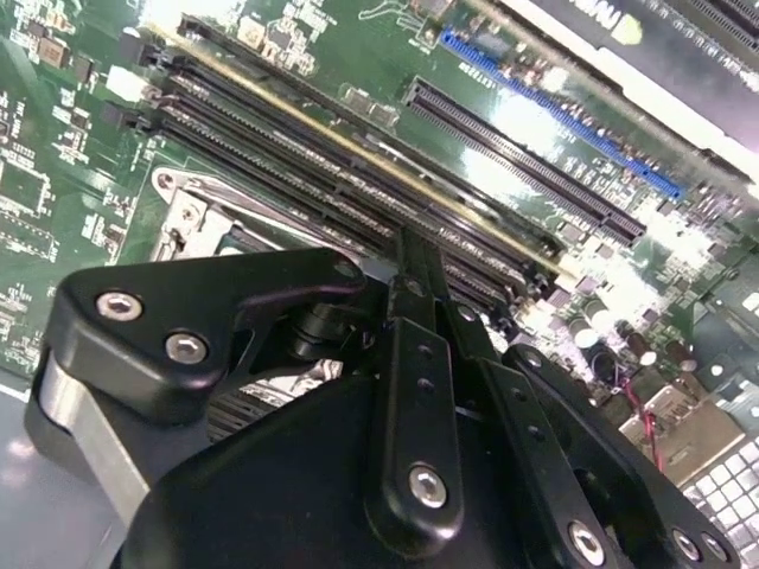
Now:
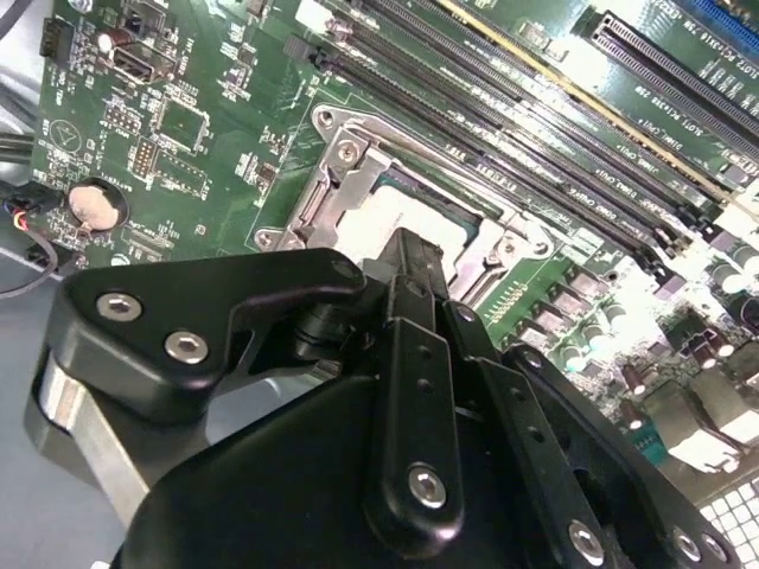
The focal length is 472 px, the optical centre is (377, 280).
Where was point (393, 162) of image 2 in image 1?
[234, 224]
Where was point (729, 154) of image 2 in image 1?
[563, 213]
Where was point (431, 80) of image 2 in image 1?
[264, 143]
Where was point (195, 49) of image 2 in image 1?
[26, 112]
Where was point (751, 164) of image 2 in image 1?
[584, 222]
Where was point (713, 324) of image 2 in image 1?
[578, 377]
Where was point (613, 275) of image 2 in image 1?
hidden
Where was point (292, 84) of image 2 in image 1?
[129, 148]
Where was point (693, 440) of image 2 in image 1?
hidden
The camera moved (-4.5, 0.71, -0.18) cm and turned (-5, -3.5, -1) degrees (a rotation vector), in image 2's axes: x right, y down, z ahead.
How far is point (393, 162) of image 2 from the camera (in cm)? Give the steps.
Same point in image 1: (234, 224)
Lens distortion: small
Corrected for the turn = (234, 224) rotated by (5, 3.5, 1) degrees = (264, 181)
Parallax in x = 264 - 393 = -129 px
Pixels from centre = 264 - 377 = -113 px
Depth = (focal length × move right - pixels from centre × move ahead) / parallax = (472 × (-4.5) - (-113) × (-0.18)) / (-129) = (-2124 - 20.34) / (-129) = -2144.34 / (-129) = 16.6 cm
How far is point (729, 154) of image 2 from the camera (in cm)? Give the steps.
Same point in image 1: (563, 213)
Lens distortion: small
Corrected for the turn = (563, 213) rotated by (5, 3.5, 1) degrees = (602, 172)
Parallax in x = 602 - 729 = -127 px
Pixels from centre = 602 - 377 = 225 px
Depth = (focal length × move right - pixels from centre × move ahead) / parallax = (472 × (-4.5) - 225 × (-0.18)) / (-127) = (-2124 - (-40.5)) / (-127) = -2083.5 / (-127) = 16.4 cm
